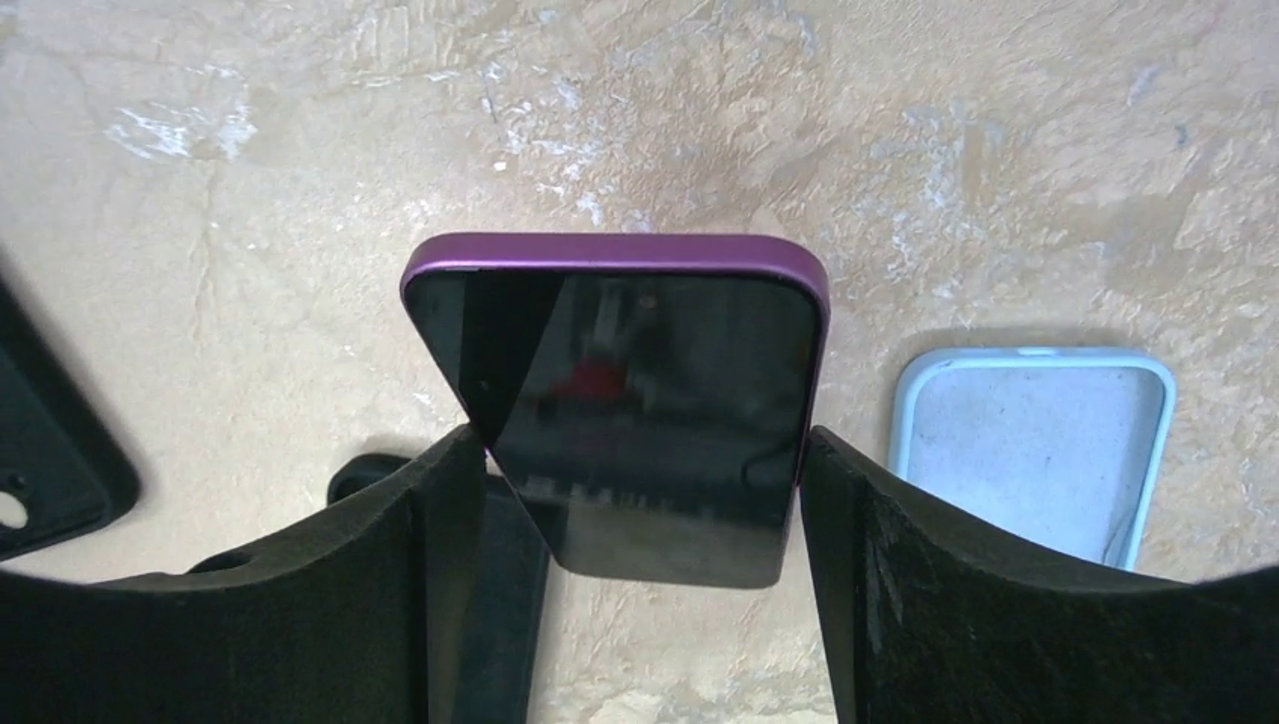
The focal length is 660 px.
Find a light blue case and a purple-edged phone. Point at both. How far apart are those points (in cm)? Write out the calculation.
Light blue case: at (1027, 423), depth ≈ 19.7 cm
Purple-edged phone: at (623, 346), depth ≈ 10.5 cm
Offset across the image ≈ 12.0 cm
Depth offset = 19.7 - 10.5 = 9.2 cm
Total distance = √(offset across the image² + depth offset²) = √(12.0² + 9.2²) = 15.1 cm
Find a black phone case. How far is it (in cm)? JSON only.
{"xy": [68, 475], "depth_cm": 22.9}
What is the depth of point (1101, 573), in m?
0.068
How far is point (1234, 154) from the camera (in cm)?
17.1
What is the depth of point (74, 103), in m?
0.187
